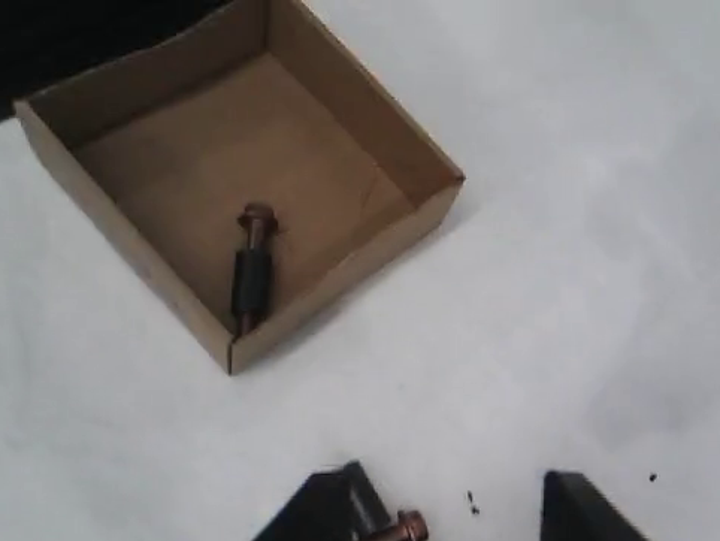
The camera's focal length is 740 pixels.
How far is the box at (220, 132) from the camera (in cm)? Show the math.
True size ≈ 14.9 cm
Endpoints: (148, 50), (355, 285)
Size in pixels = sqrt((355 - 148)^2 + (285 - 50)^2) = 313 px
Distance = focal length * true size / size in pixels = 740 * 14.9 / 313 = 35.2 cm
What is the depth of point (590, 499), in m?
0.104
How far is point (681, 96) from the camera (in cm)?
50.0
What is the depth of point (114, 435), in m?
0.333
